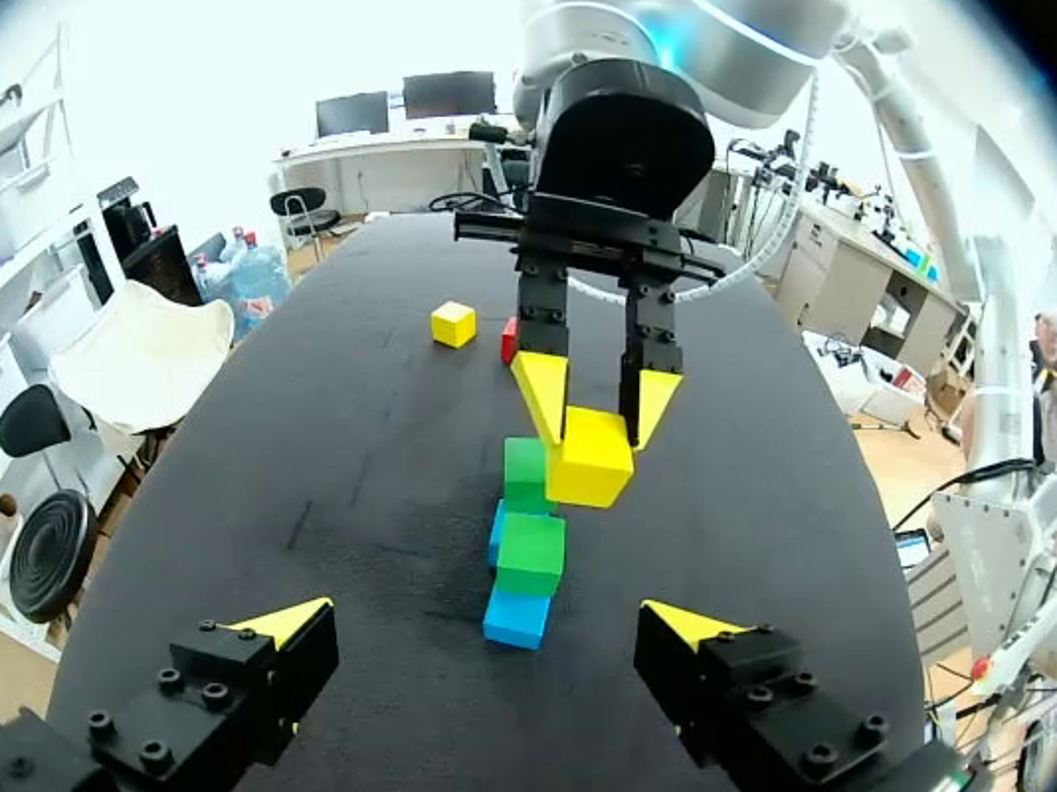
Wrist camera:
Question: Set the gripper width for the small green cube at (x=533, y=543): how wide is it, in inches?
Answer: roughly 1.2 in

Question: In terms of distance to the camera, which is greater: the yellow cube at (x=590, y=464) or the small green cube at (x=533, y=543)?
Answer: the small green cube

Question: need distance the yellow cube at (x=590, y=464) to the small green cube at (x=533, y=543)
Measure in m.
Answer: roughly 0.052 m

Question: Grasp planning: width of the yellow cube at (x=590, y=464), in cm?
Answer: roughly 3.6 cm

